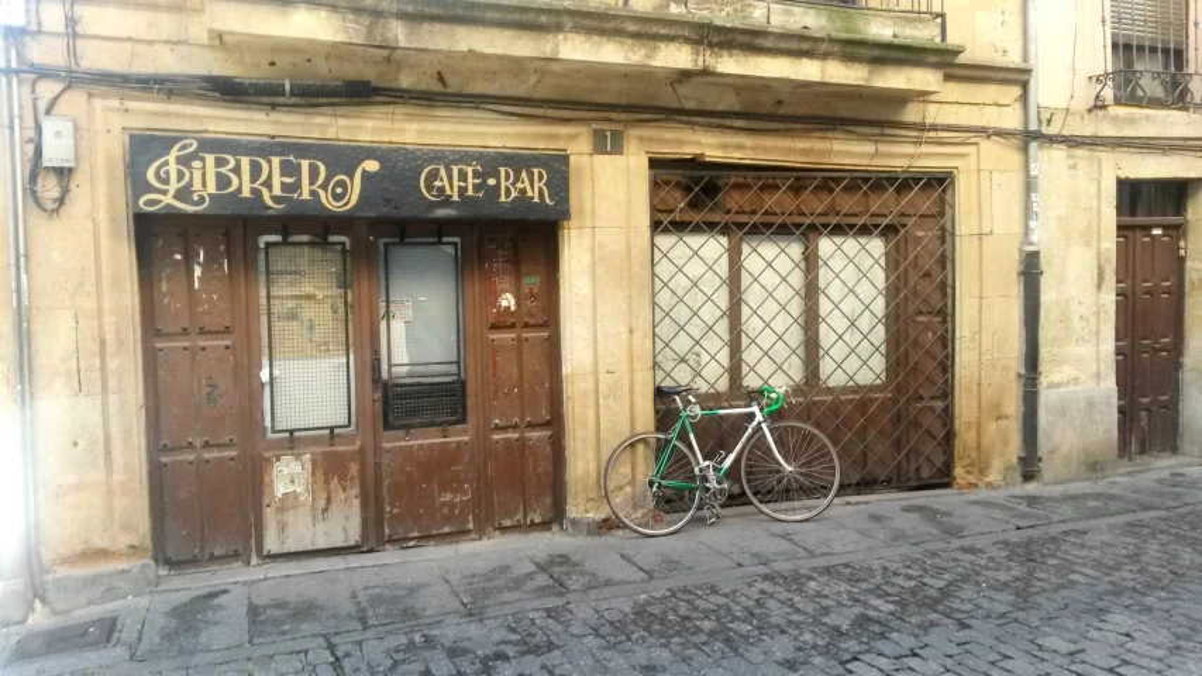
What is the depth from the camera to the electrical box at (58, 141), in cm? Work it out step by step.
Edge pixels: (58, 115), (59, 168)
Real size parallel to the image plane ≈ 30.6 cm
Apparent size = √((59 − 58)² + (168 − 115)²) = 53 px
Focal length ≈ 860 px
Depth = focal length × real size / apparent size = 860 × 30.6 / 53 = 496.5 cm
